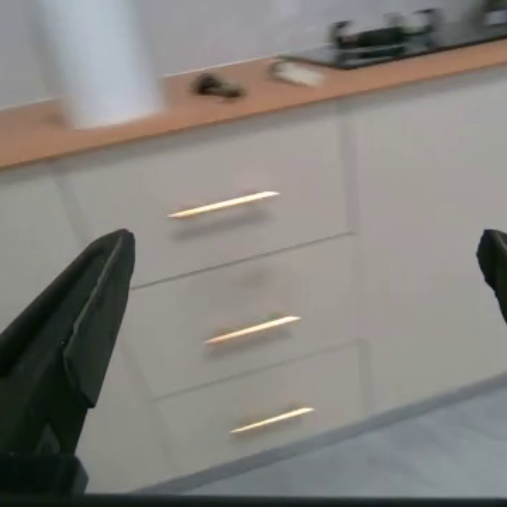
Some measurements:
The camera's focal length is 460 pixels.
Q: What's the span of the drawer seen at (264, 159) along its longest direction?
(1) 9 in
(2) 15 in
(3) 6 in
(4) 4 in
A: (2) 15 in
Q: Is the drawer seen at (264, 159)'s width bigger than 10 in?
(1) Yes
(2) No
A: (2) No
Q: Please report the distance between the lens and the drawer seen at (264, 159).
(1) 26 in
(2) 53 in
A: (1) 26 in
